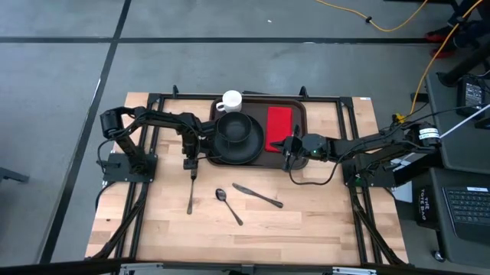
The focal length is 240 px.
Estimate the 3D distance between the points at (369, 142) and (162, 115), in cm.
65.1
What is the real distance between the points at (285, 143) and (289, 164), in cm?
9.2
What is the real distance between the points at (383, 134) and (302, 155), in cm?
26.6
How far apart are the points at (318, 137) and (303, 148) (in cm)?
9.5
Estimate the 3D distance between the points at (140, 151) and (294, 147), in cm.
57.0
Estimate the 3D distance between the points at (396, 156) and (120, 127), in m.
0.86
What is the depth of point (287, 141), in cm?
84.1
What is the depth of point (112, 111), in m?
0.71
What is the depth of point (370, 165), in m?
0.88
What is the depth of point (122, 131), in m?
0.69
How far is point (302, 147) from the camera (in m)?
0.86
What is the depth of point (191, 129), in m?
0.85
